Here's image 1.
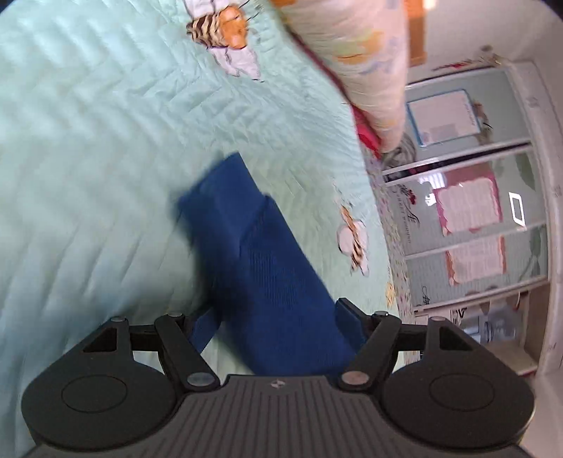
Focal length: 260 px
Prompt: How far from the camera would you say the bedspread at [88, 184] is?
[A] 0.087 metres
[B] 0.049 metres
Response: A

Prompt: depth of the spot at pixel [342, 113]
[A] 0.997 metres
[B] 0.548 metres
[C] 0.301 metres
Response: B

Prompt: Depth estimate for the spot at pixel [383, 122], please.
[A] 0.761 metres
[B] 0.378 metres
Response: A

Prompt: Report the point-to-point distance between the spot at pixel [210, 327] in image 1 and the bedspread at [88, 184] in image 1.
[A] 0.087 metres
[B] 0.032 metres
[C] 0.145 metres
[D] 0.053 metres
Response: A

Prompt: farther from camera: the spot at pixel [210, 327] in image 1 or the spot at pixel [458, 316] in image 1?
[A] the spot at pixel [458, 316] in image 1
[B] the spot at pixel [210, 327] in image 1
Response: A

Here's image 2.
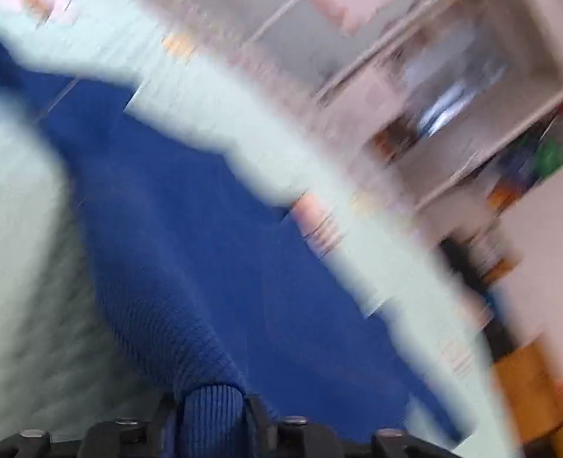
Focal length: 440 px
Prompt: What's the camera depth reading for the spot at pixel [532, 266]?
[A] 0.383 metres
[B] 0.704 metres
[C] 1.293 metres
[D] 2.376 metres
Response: D

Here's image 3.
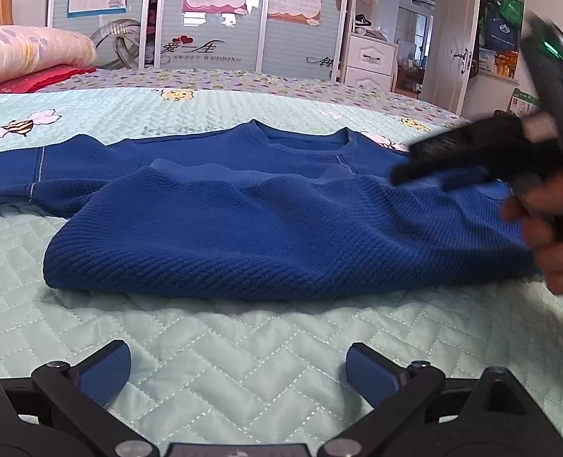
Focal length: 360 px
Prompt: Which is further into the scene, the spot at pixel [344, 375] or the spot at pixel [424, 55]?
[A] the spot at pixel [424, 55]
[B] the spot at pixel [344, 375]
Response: A

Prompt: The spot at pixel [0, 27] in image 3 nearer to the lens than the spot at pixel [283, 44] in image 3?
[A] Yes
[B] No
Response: A

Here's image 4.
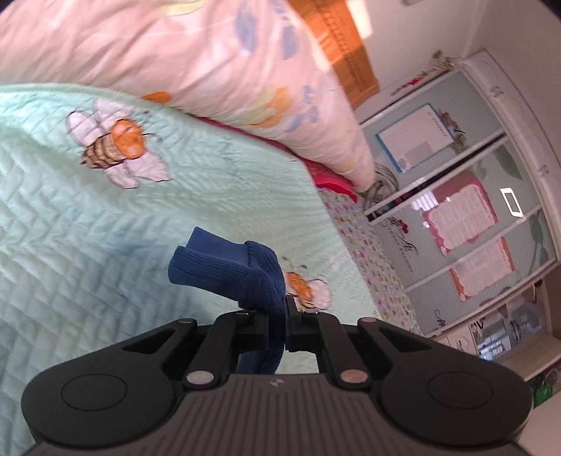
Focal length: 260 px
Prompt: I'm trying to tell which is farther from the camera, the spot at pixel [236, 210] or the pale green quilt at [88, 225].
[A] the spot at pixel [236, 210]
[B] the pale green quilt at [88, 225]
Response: A

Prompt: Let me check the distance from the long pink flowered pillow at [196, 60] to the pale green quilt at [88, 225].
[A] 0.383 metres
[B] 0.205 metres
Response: B

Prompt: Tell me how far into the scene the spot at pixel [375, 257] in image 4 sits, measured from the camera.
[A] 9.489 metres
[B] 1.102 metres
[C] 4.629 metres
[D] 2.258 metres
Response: B

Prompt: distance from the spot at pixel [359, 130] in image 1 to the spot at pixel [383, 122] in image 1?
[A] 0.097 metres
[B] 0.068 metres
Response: A

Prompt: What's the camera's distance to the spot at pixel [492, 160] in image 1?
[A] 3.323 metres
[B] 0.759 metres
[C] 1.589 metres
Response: C

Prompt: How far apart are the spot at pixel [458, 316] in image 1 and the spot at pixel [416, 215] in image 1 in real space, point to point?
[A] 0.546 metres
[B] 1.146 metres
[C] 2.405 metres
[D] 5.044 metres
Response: B

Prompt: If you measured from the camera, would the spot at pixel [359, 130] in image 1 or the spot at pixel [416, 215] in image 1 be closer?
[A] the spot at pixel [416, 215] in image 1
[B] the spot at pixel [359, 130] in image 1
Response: B

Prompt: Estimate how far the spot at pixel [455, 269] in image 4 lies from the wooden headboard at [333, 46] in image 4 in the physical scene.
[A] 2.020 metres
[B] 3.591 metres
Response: A

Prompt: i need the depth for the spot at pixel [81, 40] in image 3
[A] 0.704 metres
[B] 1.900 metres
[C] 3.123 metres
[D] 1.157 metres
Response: D

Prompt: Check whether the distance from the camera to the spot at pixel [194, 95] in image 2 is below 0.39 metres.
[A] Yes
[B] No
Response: B

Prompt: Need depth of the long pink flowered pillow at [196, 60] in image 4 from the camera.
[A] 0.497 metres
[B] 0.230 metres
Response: B

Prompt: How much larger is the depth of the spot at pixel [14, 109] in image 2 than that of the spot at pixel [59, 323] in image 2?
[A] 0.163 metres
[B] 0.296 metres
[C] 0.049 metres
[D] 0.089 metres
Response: D

